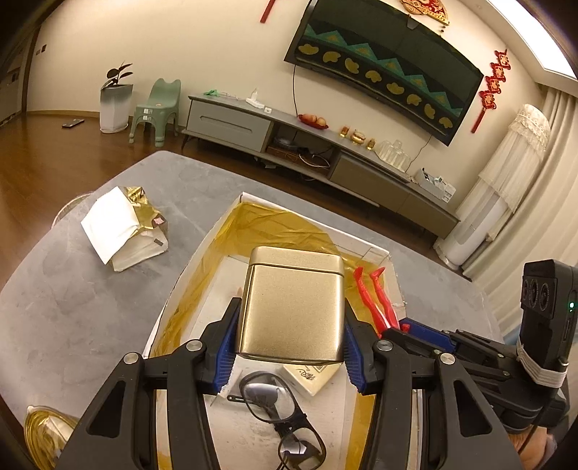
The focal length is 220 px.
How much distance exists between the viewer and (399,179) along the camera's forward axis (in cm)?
138.2

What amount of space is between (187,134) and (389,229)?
68.81 inches

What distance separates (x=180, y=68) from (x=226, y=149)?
89.3 cm

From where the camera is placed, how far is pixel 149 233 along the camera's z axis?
0.264 meters

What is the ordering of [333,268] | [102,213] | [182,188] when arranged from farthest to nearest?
[182,188]
[102,213]
[333,268]

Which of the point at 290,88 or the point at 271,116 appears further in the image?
the point at 290,88

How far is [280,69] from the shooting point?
4.150 ft

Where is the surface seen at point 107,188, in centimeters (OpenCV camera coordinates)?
(-38.6, -12.2, 34.5)

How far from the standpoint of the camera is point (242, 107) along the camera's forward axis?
123.4 centimetres

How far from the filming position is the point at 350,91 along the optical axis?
1318 millimetres

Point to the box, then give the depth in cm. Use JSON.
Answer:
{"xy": [188, 266], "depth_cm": 17.0}

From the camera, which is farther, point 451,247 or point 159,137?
point 451,247

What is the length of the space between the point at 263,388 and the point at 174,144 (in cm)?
185.4

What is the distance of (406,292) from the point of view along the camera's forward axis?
444 mm

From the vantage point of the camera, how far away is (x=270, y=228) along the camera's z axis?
0.967 feet

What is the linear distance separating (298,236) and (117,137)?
207.2 centimetres

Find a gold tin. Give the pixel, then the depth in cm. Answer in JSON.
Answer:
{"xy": [292, 302], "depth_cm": 9.1}

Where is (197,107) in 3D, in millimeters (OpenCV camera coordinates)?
(-629, -951, 1228)

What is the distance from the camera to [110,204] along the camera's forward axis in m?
0.252

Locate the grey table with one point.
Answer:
(71, 306)
